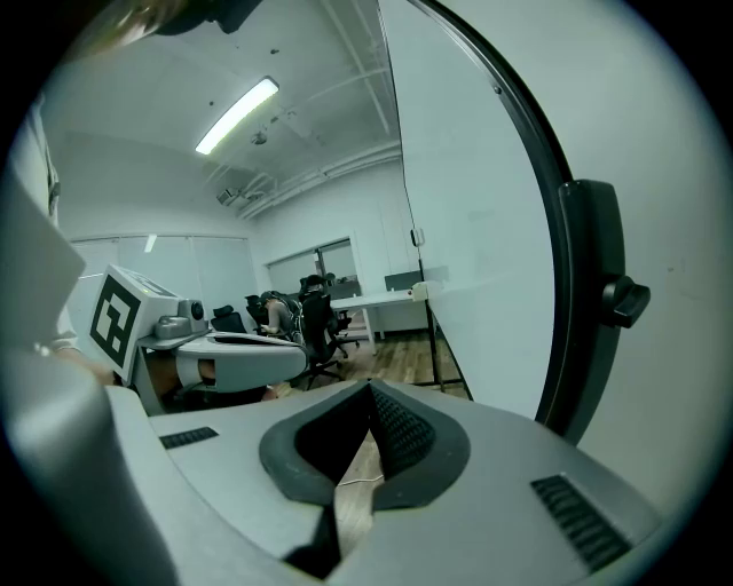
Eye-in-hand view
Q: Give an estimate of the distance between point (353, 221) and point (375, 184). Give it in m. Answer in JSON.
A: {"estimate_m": 0.71}
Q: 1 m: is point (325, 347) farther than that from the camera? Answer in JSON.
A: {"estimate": true}
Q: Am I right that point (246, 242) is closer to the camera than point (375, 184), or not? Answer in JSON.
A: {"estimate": false}
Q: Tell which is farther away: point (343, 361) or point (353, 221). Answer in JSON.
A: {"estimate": "point (353, 221)"}
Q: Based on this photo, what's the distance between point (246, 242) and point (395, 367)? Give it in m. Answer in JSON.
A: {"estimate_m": 3.67}
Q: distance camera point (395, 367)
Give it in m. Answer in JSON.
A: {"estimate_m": 1.88}
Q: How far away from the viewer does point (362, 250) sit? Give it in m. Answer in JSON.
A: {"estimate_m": 2.78}
